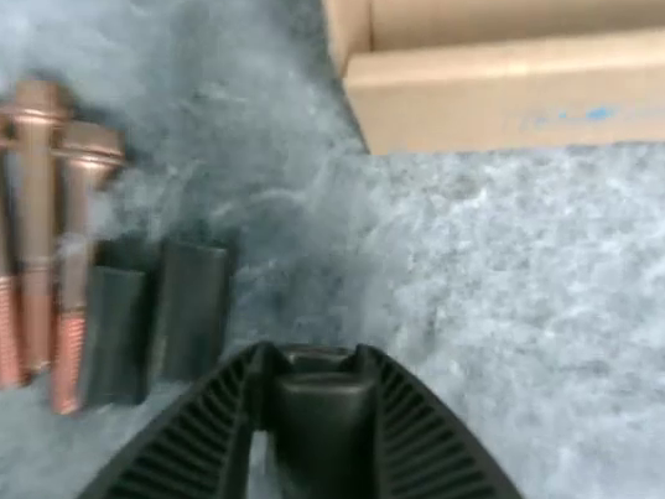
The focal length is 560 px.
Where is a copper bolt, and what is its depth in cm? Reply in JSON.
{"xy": [37, 110], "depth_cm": 13.6}
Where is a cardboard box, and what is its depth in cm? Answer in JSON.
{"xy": [461, 55], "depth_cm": 8.6}
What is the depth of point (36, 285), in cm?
14.1
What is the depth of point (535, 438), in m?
0.128
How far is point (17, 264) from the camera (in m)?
0.146
